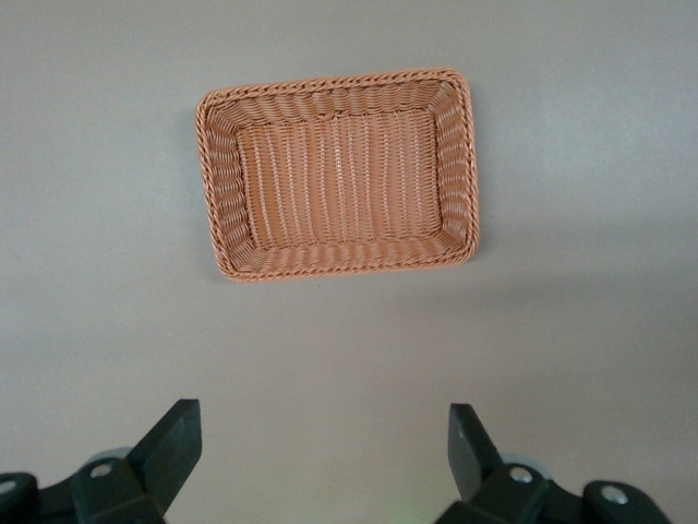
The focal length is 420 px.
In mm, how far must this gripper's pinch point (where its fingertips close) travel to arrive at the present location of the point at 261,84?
469

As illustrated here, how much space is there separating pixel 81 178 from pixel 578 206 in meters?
0.71

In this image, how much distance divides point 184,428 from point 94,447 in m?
0.68

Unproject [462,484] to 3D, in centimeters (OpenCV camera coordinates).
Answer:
(3.5, 6.8, 13.1)

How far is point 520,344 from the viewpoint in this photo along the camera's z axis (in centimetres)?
62.9

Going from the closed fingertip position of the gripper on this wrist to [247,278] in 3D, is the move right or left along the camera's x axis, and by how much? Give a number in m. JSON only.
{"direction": "left", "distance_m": 0.128}

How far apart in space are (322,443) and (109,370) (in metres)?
0.35

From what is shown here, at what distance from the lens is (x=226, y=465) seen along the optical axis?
667mm

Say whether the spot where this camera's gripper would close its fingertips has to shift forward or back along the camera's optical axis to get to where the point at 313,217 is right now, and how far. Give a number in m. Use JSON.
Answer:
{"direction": "forward", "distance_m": 0.434}

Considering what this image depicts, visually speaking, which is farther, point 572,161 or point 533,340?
point 533,340

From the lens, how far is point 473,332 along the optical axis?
2.057ft

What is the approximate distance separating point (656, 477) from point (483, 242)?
0.47 metres

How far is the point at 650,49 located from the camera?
22.13 inches

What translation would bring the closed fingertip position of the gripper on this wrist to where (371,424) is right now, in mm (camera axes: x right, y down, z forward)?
(40, 181, 489)

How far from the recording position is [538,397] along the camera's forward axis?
64.1cm

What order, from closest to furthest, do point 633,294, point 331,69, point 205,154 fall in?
point 205,154 → point 331,69 → point 633,294

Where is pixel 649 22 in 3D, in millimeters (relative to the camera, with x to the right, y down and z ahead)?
(394, -324, 557)

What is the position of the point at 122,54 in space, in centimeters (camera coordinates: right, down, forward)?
(-31.3, -29.0, 57.1)

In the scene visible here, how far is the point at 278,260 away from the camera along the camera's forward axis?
1.915ft

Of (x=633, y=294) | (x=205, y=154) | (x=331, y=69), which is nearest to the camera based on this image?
(x=205, y=154)

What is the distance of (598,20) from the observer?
557 millimetres

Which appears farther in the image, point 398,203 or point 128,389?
point 128,389

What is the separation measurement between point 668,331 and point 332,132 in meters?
0.57

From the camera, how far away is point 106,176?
597 mm

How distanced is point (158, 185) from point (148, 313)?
191mm

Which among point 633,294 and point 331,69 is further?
point 633,294

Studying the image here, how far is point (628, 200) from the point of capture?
594 millimetres
